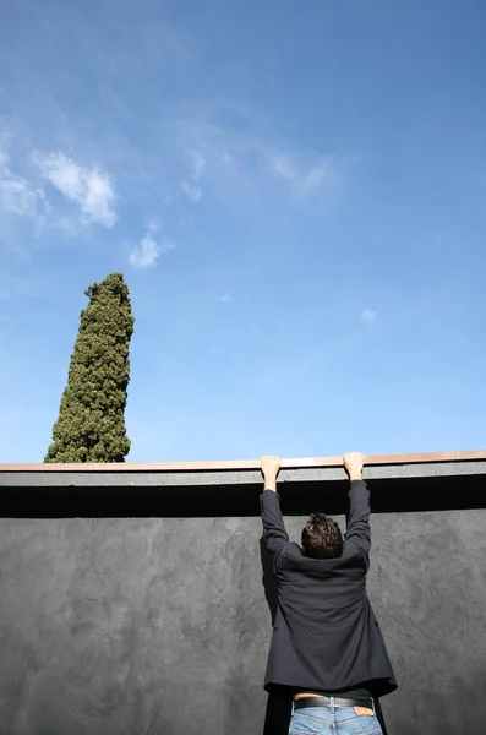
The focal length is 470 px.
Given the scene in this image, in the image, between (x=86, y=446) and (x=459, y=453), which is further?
(x=86, y=446)

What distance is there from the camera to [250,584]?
3797 mm

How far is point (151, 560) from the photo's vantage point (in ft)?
12.9

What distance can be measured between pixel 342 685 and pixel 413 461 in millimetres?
1614

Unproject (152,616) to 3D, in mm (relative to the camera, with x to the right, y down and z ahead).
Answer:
(-734, 2018, 3771)

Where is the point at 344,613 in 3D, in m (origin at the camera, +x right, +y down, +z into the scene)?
(0.59, 1.42, 2.69)

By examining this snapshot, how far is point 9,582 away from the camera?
13.0 feet

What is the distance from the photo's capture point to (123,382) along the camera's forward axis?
1282 centimetres

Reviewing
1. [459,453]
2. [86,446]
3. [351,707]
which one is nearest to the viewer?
[351,707]

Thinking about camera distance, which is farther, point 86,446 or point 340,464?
point 86,446

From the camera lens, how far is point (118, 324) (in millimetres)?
13461

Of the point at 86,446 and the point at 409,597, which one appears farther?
the point at 86,446

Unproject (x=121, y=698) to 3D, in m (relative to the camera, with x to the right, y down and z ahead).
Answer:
(-0.91, 2.50, 3.51)

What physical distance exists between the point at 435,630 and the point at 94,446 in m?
9.51

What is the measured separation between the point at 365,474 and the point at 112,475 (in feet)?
6.54

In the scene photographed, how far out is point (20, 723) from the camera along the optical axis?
352 cm

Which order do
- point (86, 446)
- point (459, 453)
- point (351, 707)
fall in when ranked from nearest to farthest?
point (351, 707)
point (459, 453)
point (86, 446)

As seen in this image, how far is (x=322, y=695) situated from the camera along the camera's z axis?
2434mm

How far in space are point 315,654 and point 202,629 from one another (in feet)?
4.70

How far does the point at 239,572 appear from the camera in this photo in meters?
3.84

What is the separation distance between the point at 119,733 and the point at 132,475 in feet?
6.06

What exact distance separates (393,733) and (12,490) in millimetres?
3446

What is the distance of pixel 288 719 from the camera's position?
11.2 feet
